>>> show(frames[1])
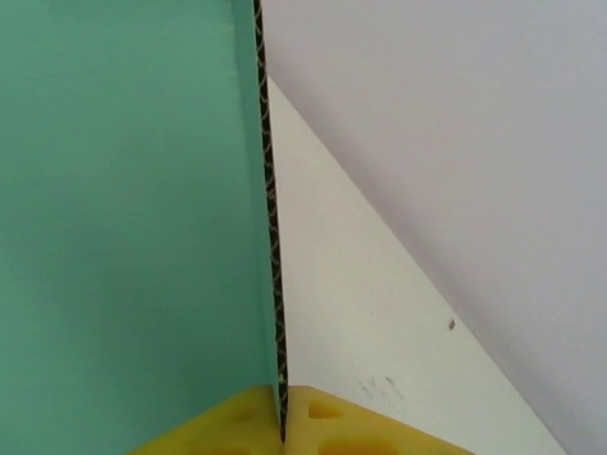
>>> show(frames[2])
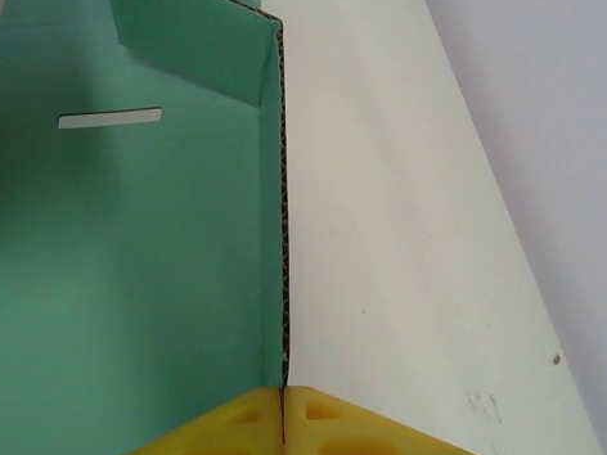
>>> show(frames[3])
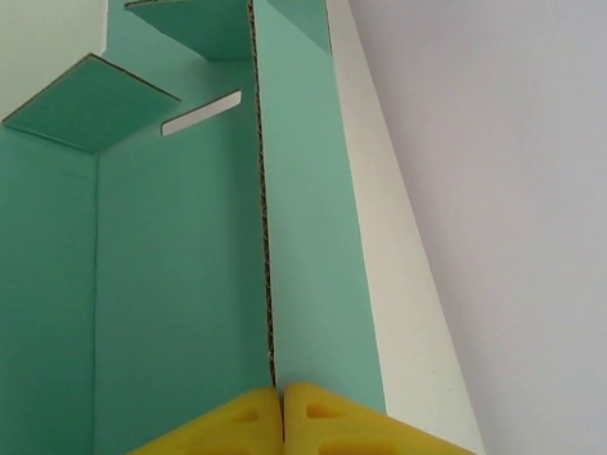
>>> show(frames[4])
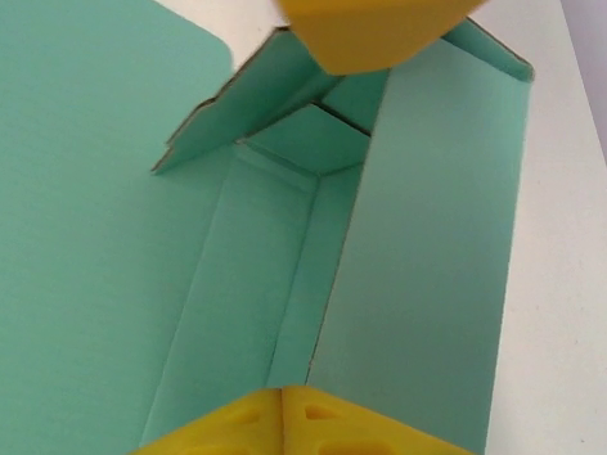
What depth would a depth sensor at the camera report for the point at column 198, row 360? Depth: 17.1 cm.
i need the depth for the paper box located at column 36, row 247 It's 15.1 cm away.
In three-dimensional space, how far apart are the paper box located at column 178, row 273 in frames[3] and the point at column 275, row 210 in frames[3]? I get 6.9 cm.
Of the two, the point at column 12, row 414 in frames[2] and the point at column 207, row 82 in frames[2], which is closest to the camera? It's the point at column 12, row 414 in frames[2].
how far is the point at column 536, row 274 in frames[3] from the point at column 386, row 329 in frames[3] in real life Somewhere around 12.2 cm.
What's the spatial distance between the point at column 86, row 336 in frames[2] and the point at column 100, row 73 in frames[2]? About 10.5 cm, straight-line.
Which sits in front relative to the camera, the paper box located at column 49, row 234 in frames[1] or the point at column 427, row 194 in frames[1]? the paper box located at column 49, row 234 in frames[1]
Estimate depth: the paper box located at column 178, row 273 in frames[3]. Around 16.6 cm.
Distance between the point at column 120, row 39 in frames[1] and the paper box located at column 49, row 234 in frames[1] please The distance is about 4.9 cm.
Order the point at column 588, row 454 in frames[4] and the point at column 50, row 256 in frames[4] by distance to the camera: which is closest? The point at column 50, row 256 in frames[4], by the look of it.
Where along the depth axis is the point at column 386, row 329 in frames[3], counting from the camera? I'd estimate 35.4 cm.
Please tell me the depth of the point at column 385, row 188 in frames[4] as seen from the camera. 10.5 cm from the camera.
